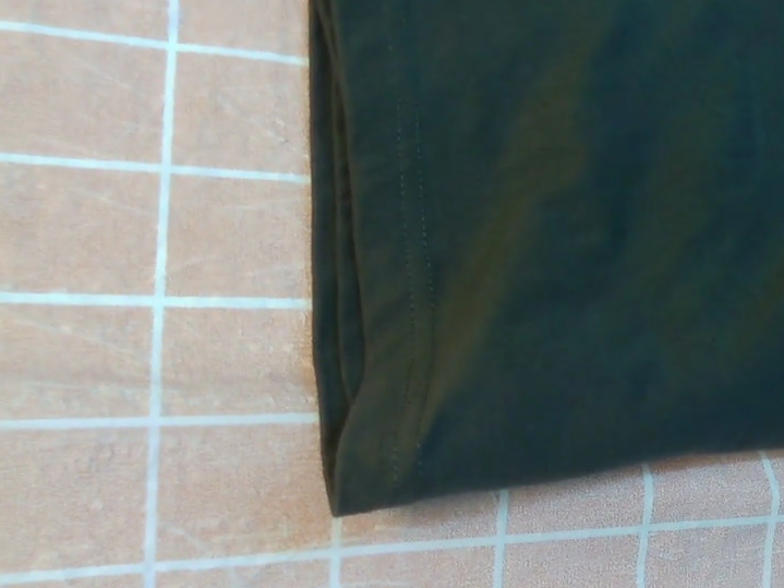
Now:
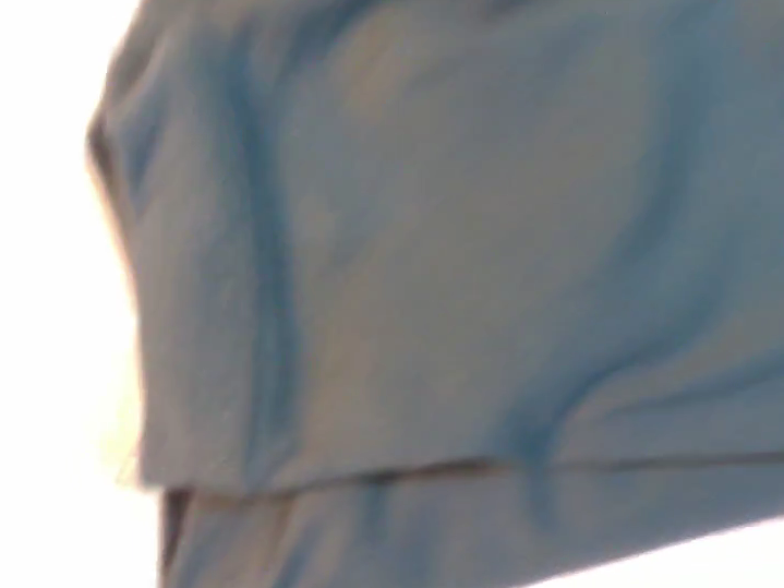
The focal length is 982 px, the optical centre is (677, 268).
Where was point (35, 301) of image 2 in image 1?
[250, 292]
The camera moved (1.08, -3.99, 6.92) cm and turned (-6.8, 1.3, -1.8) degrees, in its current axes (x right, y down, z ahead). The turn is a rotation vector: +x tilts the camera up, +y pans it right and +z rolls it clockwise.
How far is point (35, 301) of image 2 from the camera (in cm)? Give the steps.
Match in image 1: (250, 292)
Lens distortion: small
With the camera's turn undone = (250, 292) rotated by (6.8, -1.3, 1.8) degrees = (222, 161)
Shift in x = 222 − 35 = 187 px
Pixels from centre = 222 − 677 = -455 px
Depth = (focal length × move right − pixels from centre × move ahead) ÷ shift = (982 × 1.08 − (-455) × 6.92) ÷ 187 = (1060.56 − (-3148.6)) ÷ 187 = 4209.16 ÷ 187 = 22.5 cm
